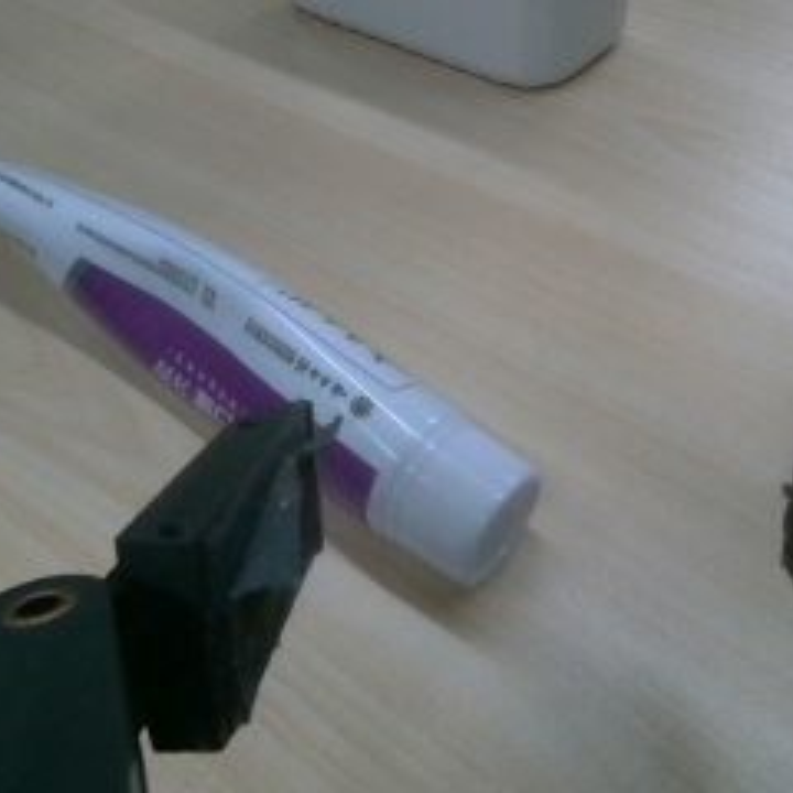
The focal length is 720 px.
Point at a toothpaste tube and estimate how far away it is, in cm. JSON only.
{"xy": [236, 355], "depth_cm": 15.7}
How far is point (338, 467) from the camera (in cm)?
14.2
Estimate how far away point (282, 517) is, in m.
0.084
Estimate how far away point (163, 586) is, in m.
0.066
